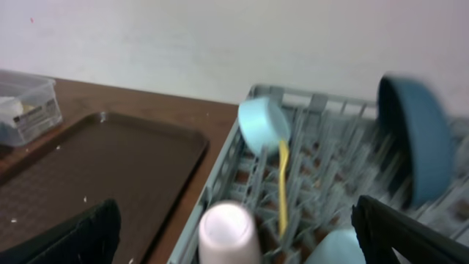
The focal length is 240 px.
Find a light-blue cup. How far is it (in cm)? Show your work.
Pixel: (264, 124)
Edge pixels: (255, 98), (274, 153)
Size in pixels = √((274 − 255)² + (153 − 98)²) = 58 px
Actual size ≈ 10.1 cm
Distance from the camera = focal length × actual size / size in pixels = 240 × 10.1 / 58 = 41.8 cm
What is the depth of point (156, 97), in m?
0.66
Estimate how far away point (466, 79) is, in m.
0.51
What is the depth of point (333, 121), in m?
0.53
